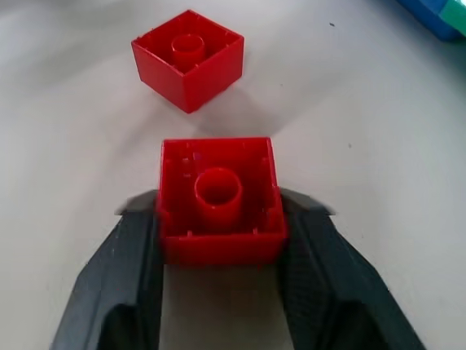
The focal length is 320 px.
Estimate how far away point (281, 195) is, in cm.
8.9
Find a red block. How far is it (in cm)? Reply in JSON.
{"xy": [190, 58], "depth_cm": 12.3}
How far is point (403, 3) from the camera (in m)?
0.16
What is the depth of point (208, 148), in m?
0.09
